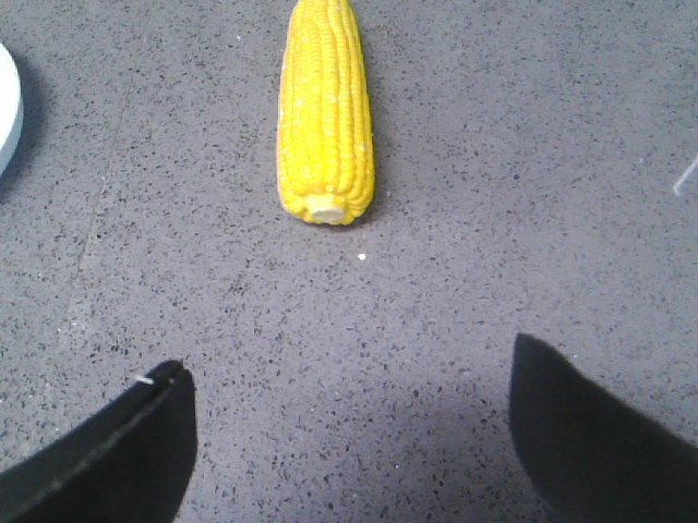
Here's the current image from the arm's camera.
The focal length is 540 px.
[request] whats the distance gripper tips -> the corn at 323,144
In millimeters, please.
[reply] 174 millimeters
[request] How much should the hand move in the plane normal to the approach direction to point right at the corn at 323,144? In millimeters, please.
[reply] 15 millimeters to the left / 26 millimeters up
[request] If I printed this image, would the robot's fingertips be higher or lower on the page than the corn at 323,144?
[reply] lower
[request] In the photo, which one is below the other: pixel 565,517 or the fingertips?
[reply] pixel 565,517
